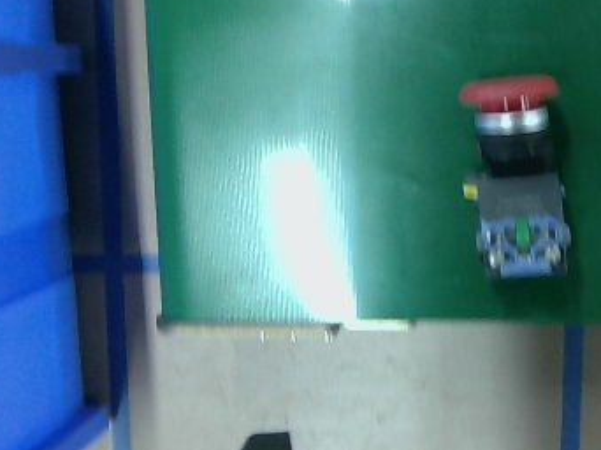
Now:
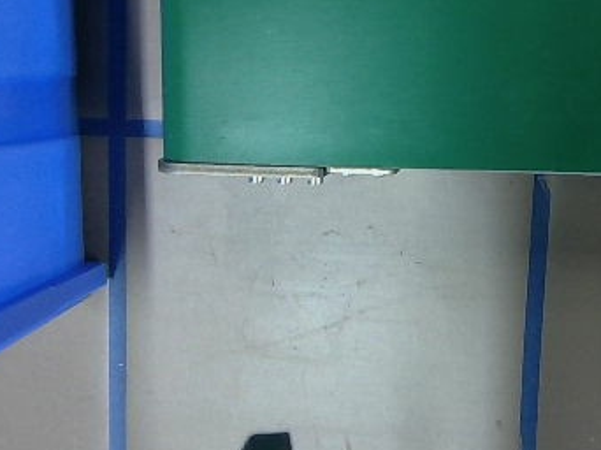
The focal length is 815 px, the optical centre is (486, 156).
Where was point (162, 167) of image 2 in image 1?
[160, 324]
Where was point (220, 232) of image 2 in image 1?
[228, 370]
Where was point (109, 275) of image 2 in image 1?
[112, 416]
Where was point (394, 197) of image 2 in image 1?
[413, 327]
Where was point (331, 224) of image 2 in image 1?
[346, 357]
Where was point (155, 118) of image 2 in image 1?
[153, 254]
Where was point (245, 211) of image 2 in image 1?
[254, 347]
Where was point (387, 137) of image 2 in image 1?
[394, 289]
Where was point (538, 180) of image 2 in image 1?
hidden
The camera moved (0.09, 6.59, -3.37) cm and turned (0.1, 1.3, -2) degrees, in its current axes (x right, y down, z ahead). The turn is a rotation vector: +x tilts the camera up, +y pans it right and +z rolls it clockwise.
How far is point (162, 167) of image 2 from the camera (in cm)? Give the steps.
Match in image 1: (160, 324)
Lens distortion: small
Corrected for the turn = (160, 324) rotated by (-0.1, -1.3, 2) degrees = (132, 315)
Shift in y = 315 - 167 = 148 px
Pixels from centre = 315 - 156 = 159 px
Depth = (focal length · move down - pixels from centre · move ahead) / shift = (815 · 6.59 - 159 · (-3.37)) / 148 = (5370.85 - (-535.83)) / 148 = 5906.68 / 148 = 39.9 cm
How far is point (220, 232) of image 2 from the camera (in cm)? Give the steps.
Match in image 1: (228, 370)
Lens distortion: small
Corrected for the turn = (228, 370) rotated by (-0.1, -1.3, 2) degrees = (200, 364)
Shift in y = 364 - 232 = 132 px
Pixels from centre = 364 - 156 = 208 px
Depth = (focal length · move down - pixels from centre · move ahead) / shift = (815 · 6.59 - 208 · (-3.37)) / 132 = (5370.85 - (-700.96)) / 132 = 6071.81 / 132 = 46.0 cm
